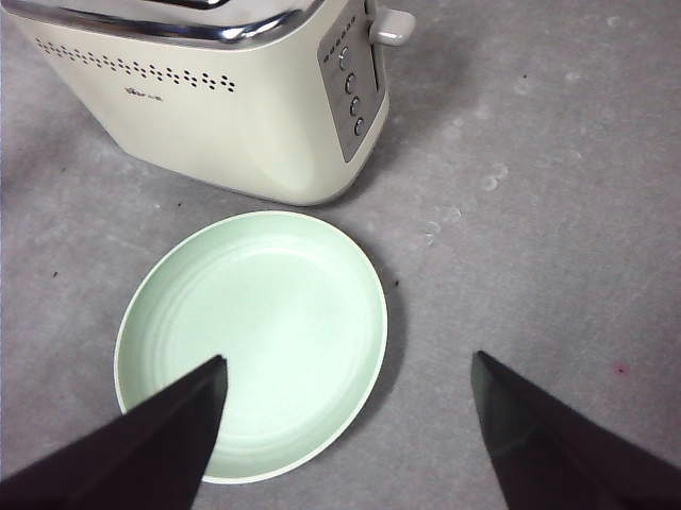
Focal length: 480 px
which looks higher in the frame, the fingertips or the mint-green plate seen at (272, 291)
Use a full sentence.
The mint-green plate seen at (272, 291) is higher in the frame.
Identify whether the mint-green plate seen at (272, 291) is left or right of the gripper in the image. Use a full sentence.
For alignment with the mint-green plate, the direction of travel is left.
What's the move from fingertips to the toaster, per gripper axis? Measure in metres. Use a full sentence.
Expressed in the hand's own frame, the displacement to the toaster is 0.062 metres to the left, 0.056 metres up and 0.204 metres forward.
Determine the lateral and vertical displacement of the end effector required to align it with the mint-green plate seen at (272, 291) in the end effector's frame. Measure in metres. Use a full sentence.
It's 0.061 metres to the left and 0.094 metres down in the gripper's frame.
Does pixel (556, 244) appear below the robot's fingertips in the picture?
No.
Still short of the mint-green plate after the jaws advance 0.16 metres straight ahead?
Yes
